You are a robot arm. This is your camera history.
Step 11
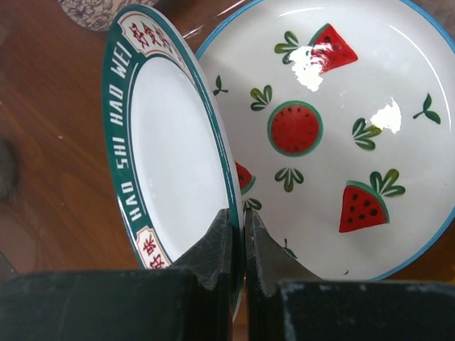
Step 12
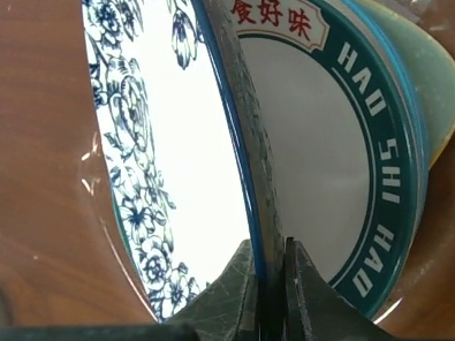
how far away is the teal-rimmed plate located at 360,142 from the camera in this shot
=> That's 7.9 inches.
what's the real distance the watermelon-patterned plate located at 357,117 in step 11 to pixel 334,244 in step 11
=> Close to 3.4 inches.
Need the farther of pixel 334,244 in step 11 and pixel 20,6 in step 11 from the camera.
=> It's pixel 20,6 in step 11.
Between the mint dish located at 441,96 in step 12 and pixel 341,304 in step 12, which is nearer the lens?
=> That's pixel 341,304 in step 12.
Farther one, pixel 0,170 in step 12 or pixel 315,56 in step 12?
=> Pixel 0,170 in step 12, it's more distant.
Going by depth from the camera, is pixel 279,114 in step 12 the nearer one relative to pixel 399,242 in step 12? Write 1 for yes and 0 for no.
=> 0
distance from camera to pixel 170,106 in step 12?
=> 7.5 inches.
